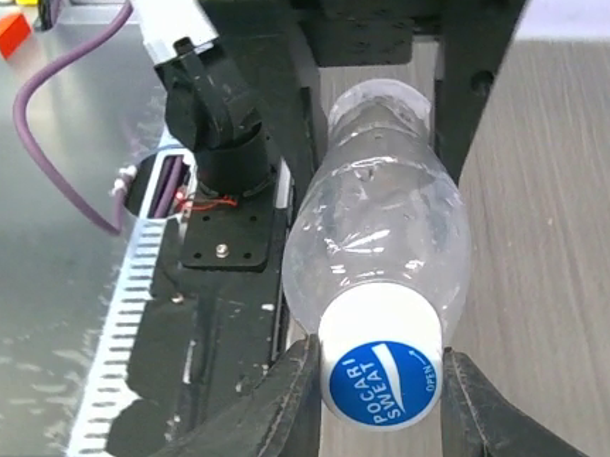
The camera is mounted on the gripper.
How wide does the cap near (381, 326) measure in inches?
1.1 inches

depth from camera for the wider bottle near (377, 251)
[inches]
6.7 inches

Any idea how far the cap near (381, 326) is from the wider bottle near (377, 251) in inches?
1.4 inches

